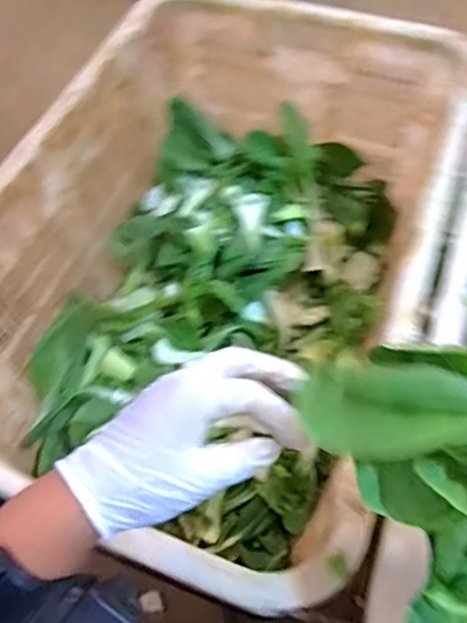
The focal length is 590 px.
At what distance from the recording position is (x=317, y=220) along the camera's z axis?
0.894 metres

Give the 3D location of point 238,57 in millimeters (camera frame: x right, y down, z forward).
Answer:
(7, -381, 841)

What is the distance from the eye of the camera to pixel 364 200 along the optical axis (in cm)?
91.7

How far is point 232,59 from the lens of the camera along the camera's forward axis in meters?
0.846

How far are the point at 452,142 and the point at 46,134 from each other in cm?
44.8

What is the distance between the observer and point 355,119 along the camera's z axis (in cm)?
85.4

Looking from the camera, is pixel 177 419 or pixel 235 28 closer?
pixel 177 419

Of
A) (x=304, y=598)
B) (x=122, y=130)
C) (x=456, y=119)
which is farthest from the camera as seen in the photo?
(x=122, y=130)

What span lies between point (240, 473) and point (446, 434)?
0.369ft

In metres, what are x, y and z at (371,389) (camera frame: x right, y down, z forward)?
(0.072, 0.040, 0.319)

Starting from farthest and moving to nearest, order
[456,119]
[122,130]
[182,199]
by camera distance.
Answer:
[182,199] → [122,130] → [456,119]

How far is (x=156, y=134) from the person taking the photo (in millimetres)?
876

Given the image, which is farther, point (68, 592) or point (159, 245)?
point (159, 245)

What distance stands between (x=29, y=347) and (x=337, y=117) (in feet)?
1.809

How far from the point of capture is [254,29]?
0.783m

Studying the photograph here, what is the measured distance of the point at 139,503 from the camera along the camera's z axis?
1.031 feet

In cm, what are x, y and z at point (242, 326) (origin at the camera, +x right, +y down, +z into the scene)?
(1.2, 1.8, 84.2)

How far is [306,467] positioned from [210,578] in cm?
30.7

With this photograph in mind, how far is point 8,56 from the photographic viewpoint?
1216mm

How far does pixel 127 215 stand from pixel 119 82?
0.216 m

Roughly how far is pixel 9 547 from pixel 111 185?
23.50 inches

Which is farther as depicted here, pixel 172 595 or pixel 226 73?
pixel 226 73

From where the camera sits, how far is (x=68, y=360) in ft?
2.683
